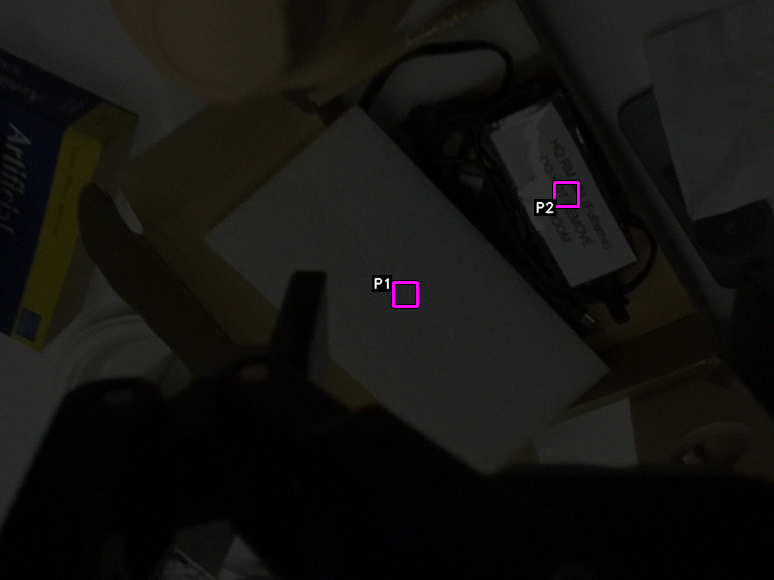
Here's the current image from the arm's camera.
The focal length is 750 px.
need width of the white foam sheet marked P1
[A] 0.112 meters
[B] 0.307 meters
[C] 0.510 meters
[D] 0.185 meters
A
